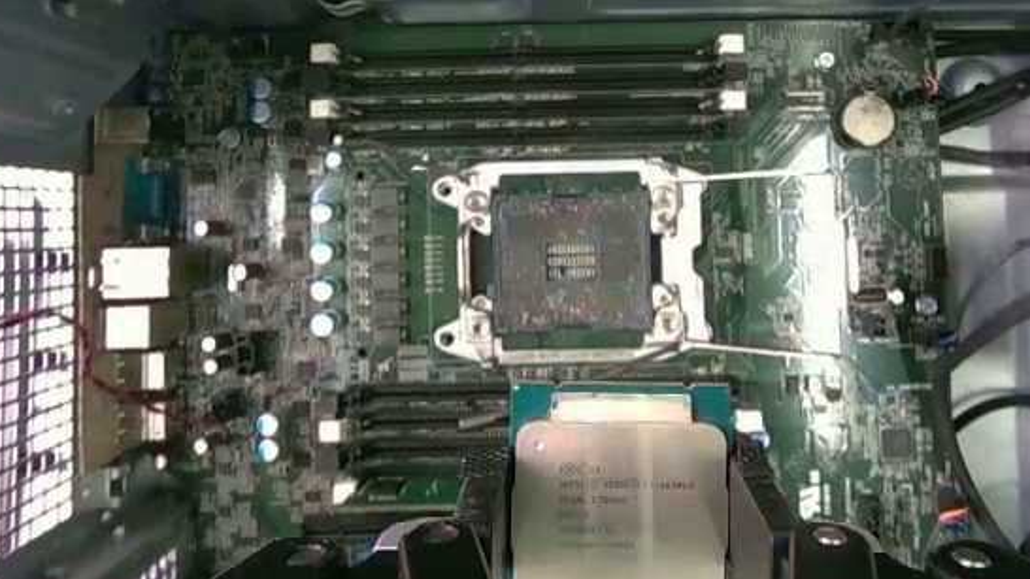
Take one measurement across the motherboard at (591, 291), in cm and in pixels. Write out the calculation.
Actual size ≈ 28.5 cm
Edges: (193, 295), (944, 289)
Apparent size = √((944 - 193)² + (295 - 289)²) = 751 px
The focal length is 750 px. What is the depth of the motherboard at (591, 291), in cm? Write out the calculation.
Distance from the camera = focal length · actual size / apparent size = 750 · 28.5 / 751 = 28.5 cm
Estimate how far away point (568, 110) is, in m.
0.284
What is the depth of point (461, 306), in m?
0.279
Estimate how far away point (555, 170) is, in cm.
28.3
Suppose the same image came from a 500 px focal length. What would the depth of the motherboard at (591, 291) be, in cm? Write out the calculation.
Distance from the camera = focal length · actual size / apparent size = 500 · 28.5 / 751 = 19.0 cm
